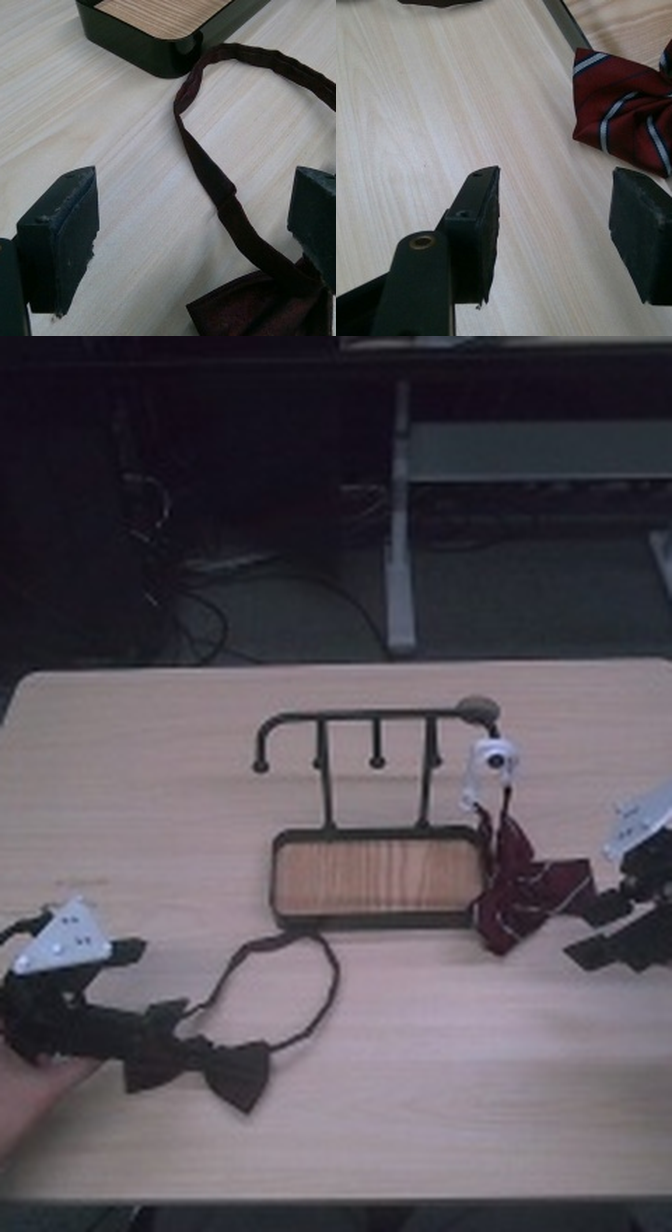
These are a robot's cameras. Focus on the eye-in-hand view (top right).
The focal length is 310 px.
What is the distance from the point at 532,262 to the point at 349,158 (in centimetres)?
15.6

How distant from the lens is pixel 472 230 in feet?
0.237

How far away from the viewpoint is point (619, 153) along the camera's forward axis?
0.191 metres

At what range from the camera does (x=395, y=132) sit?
9.28 inches

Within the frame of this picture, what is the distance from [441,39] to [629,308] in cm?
23.7

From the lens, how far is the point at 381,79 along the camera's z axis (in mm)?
250

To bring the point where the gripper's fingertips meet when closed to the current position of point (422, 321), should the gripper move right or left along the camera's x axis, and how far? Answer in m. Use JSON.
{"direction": "left", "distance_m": 0.030}

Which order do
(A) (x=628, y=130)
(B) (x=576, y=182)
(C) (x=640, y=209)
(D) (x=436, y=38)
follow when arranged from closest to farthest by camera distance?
(C) (x=640, y=209) → (A) (x=628, y=130) → (B) (x=576, y=182) → (D) (x=436, y=38)

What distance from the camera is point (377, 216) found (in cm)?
22.2

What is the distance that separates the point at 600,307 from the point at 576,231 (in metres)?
0.047

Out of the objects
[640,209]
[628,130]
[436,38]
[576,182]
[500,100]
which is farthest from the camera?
[436,38]

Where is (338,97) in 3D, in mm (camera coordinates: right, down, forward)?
(-132, -57, 253)

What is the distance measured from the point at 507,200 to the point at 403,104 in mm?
112

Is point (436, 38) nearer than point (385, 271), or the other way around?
point (385, 271)

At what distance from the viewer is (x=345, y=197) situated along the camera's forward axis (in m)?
0.230

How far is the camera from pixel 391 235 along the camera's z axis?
0.216 metres

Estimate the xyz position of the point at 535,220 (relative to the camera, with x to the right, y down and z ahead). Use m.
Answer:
(0.021, 0.035, 0.201)

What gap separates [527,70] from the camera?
8.98 inches

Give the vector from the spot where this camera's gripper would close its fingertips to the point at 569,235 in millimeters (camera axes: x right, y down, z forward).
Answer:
(25, 38, 84)

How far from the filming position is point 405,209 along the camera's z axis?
21.9cm

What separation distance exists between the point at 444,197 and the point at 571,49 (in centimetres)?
14.2

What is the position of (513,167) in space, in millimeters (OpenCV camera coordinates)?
(7, -1, 212)

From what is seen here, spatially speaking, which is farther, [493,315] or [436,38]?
[436,38]

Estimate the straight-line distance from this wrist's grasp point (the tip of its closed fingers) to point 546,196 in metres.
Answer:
0.094

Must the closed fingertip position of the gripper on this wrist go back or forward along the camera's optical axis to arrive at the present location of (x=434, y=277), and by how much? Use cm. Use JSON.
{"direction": "back", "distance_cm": 5.2}

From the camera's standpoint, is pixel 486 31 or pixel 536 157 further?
pixel 486 31

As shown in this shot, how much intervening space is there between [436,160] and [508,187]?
0.188 feet
